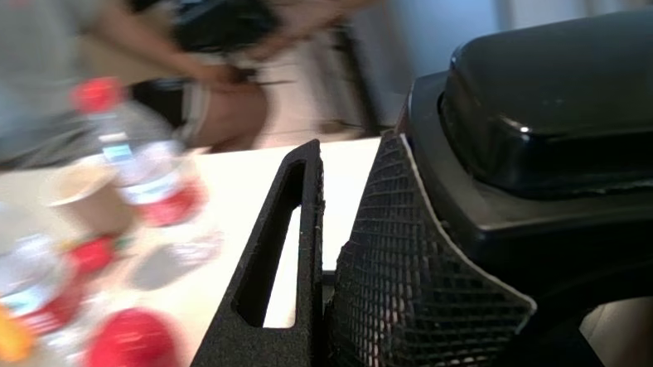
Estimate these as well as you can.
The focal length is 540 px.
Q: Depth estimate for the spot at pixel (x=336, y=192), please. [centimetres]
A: 58.0 centimetres, roughly.
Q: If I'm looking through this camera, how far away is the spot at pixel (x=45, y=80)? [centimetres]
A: It's about 110.7 centimetres away.
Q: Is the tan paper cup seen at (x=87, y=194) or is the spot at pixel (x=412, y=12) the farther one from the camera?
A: Farther: the spot at pixel (x=412, y=12)
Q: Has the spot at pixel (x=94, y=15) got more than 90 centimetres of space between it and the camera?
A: yes
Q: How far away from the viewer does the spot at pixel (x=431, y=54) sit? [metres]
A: It's roughly 1.893 metres from the lens.
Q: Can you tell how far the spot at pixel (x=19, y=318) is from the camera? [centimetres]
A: 45.7 centimetres.
